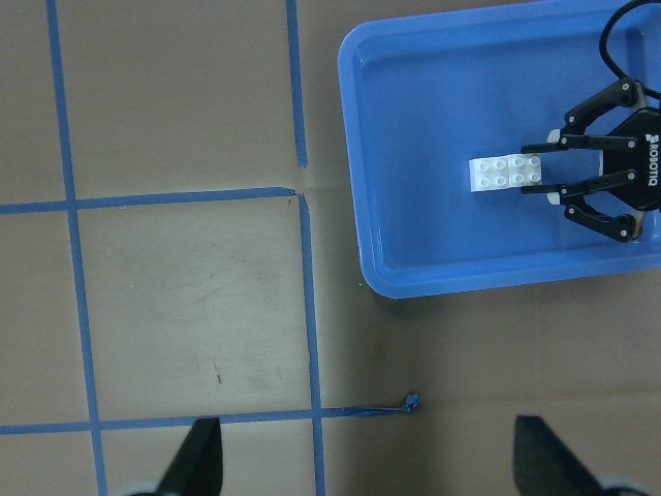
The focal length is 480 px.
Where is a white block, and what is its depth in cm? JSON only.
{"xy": [520, 169], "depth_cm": 47.1}
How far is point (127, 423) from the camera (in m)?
0.521
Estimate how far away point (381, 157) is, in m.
0.491
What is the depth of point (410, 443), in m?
0.521
